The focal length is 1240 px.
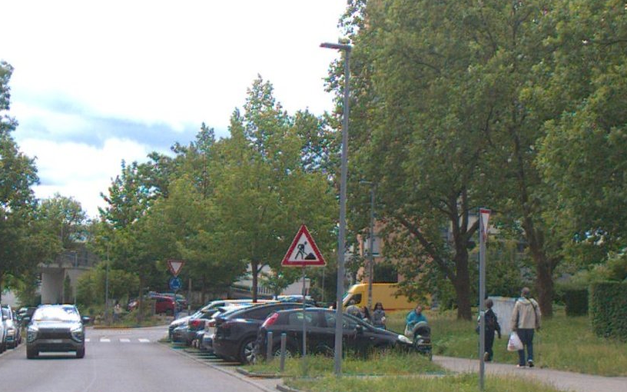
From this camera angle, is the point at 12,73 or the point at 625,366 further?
the point at 12,73

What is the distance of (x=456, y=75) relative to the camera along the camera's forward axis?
49.9 meters

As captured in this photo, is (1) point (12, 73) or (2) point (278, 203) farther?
(1) point (12, 73)

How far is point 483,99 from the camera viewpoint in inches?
1888

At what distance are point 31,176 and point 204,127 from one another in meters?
8.68

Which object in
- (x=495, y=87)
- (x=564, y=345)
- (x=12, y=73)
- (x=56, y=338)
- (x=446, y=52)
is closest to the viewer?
(x=564, y=345)

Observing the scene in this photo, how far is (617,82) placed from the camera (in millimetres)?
34520

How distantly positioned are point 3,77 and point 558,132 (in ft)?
134

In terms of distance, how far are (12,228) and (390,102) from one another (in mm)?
17982

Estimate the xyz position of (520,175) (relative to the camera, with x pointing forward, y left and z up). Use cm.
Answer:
(5413, -885, 82)

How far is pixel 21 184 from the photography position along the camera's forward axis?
58274 millimetres

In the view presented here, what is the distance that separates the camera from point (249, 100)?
1782 inches

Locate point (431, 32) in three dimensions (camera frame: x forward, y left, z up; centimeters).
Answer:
(5708, -529, 699)

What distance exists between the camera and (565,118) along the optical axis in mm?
34012

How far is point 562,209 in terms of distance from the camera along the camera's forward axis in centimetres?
3871

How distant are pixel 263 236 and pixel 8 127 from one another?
1145 inches

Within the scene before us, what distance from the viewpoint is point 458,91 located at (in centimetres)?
4873

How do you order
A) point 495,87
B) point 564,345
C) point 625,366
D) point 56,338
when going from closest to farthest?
point 625,366
point 564,345
point 56,338
point 495,87

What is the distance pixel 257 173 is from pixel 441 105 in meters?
11.8

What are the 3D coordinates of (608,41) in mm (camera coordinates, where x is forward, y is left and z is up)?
(36726, -8449, 4211)

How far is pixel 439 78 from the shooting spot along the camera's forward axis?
182ft

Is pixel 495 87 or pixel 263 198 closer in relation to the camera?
pixel 263 198

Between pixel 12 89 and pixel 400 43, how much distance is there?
25606 millimetres
